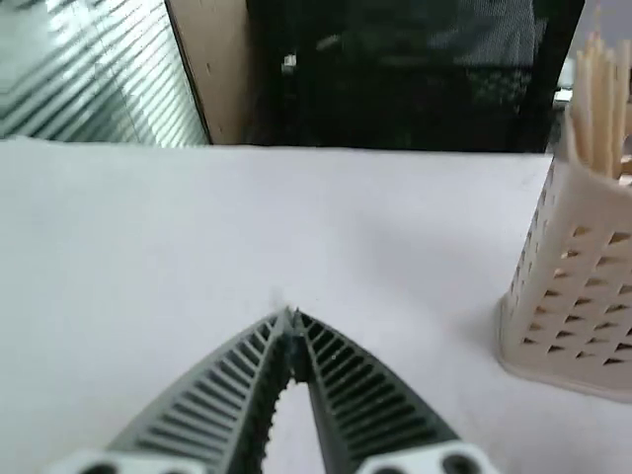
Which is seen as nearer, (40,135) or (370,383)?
(370,383)

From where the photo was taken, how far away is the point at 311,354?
0.112 metres

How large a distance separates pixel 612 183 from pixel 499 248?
0.167m

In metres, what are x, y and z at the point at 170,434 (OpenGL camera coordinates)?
(-0.028, -0.038, -0.085)

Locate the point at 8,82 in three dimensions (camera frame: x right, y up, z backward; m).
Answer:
(-0.433, 0.214, -0.623)

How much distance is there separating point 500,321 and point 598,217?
0.122 metres

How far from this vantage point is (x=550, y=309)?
0.263 metres

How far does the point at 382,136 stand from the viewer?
0.815 metres

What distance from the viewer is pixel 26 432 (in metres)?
0.294

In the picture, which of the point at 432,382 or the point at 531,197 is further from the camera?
the point at 531,197

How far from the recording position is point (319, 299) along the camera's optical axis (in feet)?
1.123

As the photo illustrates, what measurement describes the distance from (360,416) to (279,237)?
309mm

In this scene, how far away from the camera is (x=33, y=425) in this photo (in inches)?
11.70

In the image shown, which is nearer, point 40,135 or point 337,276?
point 337,276

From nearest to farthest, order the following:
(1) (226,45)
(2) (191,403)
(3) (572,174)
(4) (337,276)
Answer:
(2) (191,403) → (3) (572,174) → (4) (337,276) → (1) (226,45)

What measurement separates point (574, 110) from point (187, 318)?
0.287 m

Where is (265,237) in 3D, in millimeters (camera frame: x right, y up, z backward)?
(-47, -2, -398)

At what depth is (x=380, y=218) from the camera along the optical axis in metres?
0.397

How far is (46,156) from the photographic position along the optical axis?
53.7 cm

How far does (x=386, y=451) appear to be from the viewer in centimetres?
8.3

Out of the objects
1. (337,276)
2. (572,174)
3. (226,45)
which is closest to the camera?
(572,174)

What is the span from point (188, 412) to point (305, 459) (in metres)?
0.196

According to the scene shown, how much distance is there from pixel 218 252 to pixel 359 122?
501 millimetres
